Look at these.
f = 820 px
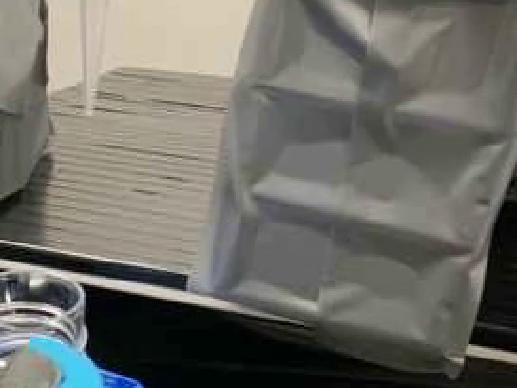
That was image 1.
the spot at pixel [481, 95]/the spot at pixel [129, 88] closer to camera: the spot at pixel [481, 95]
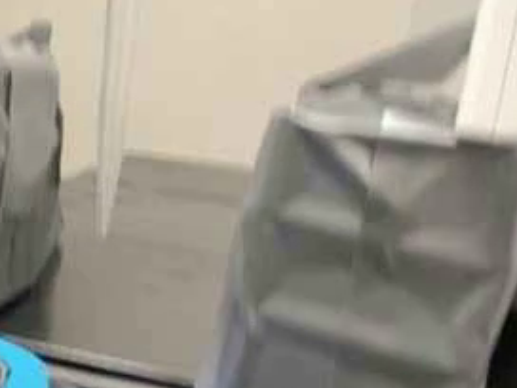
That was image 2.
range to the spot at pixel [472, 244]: 0.268 m
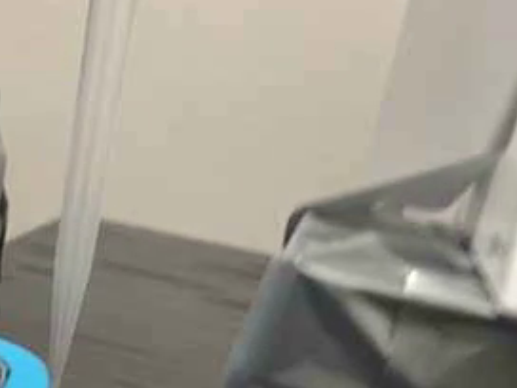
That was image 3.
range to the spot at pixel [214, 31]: 0.796 m
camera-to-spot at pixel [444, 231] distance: 0.297 m
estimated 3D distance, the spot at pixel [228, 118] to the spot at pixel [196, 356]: 0.379 m
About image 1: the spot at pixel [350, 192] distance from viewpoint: 0.274 m
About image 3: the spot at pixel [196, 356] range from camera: 0.459 m
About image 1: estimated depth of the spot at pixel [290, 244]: 0.283 m
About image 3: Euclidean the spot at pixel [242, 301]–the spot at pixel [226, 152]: 0.243 m
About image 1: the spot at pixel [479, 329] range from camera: 0.308 m
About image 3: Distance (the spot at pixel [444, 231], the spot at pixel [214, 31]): 0.535 m
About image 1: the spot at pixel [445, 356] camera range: 0.284 m
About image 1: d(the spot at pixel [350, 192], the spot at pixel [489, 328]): 0.079 m
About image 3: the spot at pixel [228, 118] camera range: 0.802 m
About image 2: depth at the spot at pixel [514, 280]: 0.269 m
